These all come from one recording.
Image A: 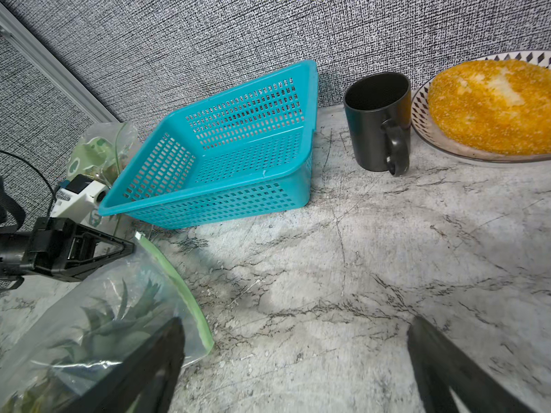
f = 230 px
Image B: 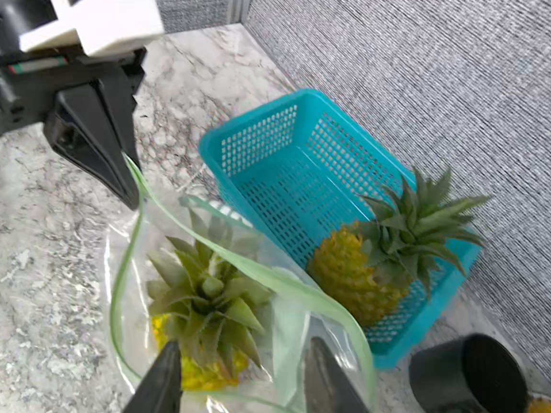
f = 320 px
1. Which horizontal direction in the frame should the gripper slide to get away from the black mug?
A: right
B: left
B: left
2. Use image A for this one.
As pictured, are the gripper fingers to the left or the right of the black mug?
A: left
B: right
A: left
